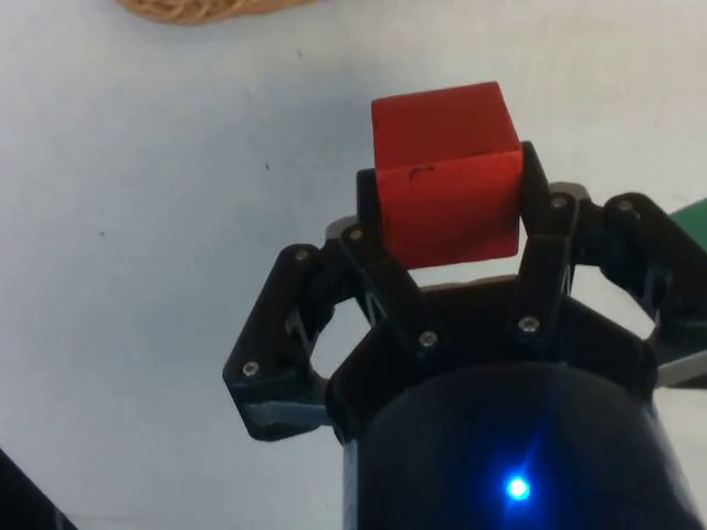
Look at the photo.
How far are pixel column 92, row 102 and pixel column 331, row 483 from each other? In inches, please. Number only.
15.6
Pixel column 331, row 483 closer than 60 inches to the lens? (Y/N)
Y
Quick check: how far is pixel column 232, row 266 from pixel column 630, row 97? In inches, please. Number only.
10.1
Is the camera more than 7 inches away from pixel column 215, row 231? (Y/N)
Y
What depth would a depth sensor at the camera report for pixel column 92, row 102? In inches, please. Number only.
14.1
